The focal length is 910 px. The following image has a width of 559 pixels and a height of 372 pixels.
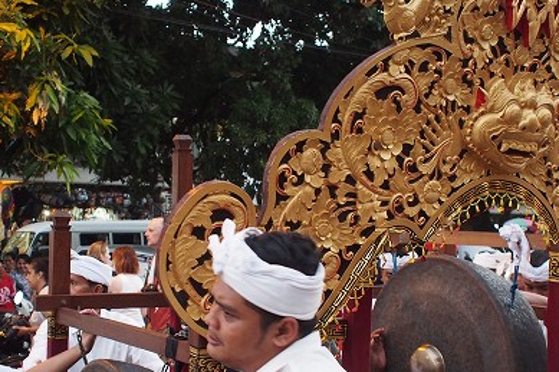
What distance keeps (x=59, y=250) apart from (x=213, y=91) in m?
9.44

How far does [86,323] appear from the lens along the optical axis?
3.68 meters

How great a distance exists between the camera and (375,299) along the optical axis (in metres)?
4.73

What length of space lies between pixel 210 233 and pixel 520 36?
1564mm

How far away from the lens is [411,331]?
4194mm

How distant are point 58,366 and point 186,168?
107cm

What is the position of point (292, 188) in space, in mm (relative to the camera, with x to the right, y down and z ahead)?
(43, 10, 3023)

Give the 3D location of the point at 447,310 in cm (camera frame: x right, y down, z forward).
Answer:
(75, 56, 404)

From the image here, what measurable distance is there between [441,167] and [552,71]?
2.24 feet

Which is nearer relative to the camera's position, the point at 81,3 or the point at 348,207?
the point at 348,207

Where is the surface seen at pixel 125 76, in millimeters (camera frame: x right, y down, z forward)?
(-1775, -1259, 10512)

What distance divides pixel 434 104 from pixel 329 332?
0.92m

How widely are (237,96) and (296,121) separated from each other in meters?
0.99

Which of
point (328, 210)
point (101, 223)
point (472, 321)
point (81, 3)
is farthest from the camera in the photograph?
point (101, 223)

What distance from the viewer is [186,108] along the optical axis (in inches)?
526

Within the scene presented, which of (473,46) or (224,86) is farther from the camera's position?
(224,86)

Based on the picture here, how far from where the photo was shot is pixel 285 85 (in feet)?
41.9

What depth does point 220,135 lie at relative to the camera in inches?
511

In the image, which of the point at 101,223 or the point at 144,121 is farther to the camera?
the point at 101,223

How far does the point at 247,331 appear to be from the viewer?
1996 mm

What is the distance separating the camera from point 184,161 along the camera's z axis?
126 inches

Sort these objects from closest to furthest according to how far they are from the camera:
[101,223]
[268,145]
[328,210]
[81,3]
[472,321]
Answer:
1. [328,210]
2. [472,321]
3. [81,3]
4. [268,145]
5. [101,223]

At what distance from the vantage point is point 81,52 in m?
9.10
